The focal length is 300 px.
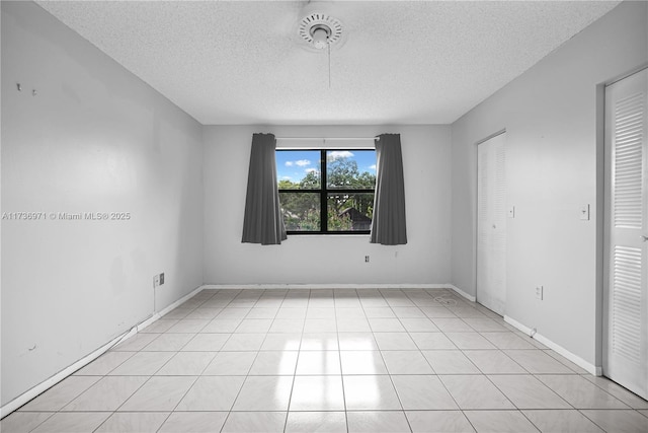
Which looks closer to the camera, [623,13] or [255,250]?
[623,13]

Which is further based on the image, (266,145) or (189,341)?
(266,145)

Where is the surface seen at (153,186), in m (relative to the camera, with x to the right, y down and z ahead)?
(-1.86, -0.33, 3.31)

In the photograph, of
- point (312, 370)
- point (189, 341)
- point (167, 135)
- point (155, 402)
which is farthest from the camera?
point (167, 135)

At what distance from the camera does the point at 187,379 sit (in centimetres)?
215

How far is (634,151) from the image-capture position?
1958 mm

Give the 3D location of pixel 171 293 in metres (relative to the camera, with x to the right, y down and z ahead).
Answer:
(-1.87, 0.94, 3.71)

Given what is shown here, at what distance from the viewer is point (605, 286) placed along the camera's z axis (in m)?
2.13

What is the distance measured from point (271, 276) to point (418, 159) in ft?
9.46

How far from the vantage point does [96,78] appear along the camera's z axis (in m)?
2.47

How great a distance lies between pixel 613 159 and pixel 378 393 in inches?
88.9

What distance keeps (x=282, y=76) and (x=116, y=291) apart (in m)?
2.50

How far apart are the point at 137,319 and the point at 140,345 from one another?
1.28 ft

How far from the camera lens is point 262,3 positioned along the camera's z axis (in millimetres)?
1944

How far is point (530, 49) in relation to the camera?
2.48 metres

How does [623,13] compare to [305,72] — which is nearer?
[623,13]

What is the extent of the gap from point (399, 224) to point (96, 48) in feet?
12.8

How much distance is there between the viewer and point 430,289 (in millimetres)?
4570

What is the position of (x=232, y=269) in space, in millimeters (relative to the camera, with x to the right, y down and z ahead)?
(-1410, 810, 4656)

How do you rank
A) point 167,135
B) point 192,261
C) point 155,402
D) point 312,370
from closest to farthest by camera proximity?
point 155,402 → point 312,370 → point 167,135 → point 192,261

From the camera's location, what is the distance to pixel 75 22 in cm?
214

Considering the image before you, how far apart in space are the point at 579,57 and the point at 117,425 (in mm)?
3923

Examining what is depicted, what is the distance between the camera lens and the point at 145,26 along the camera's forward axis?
2.18 metres
